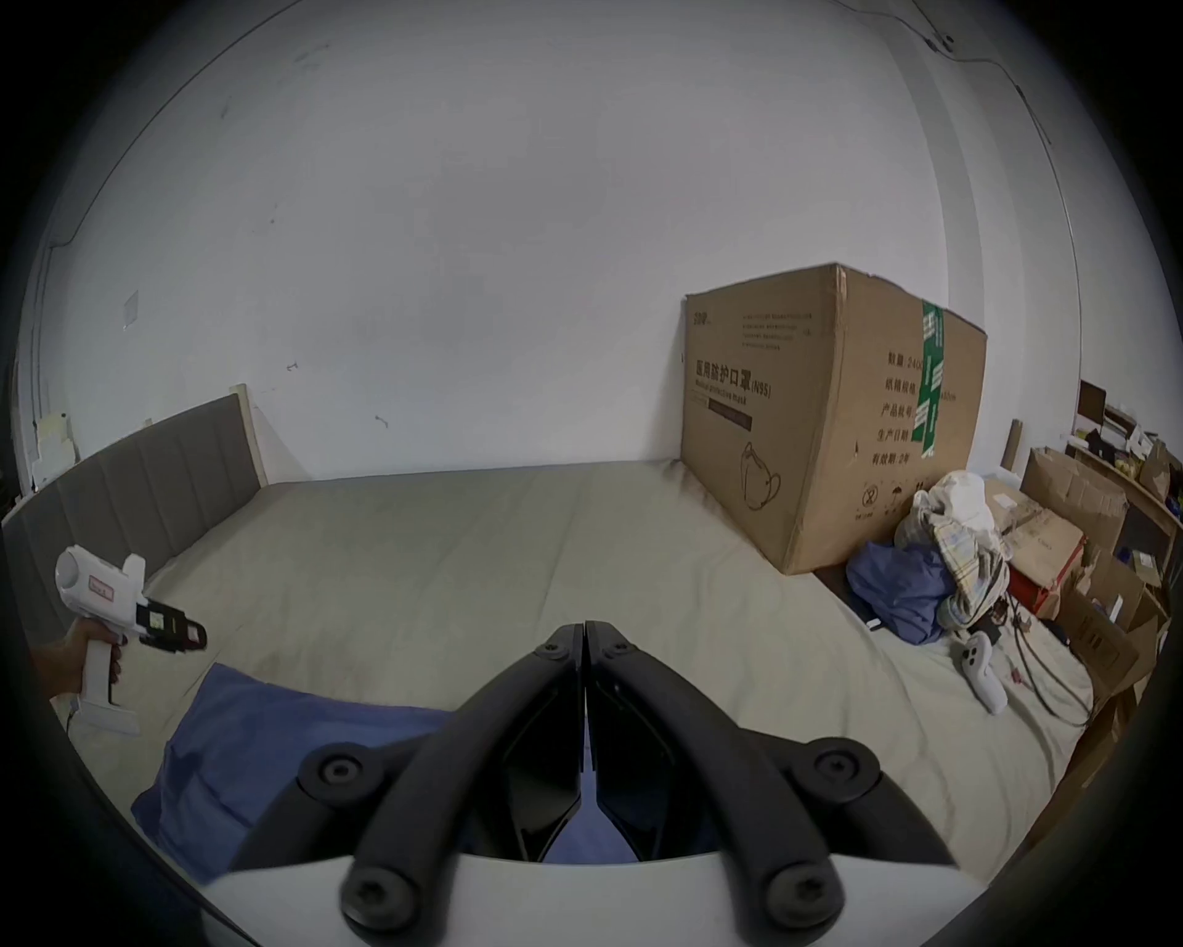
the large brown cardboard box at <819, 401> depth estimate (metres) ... 0.432
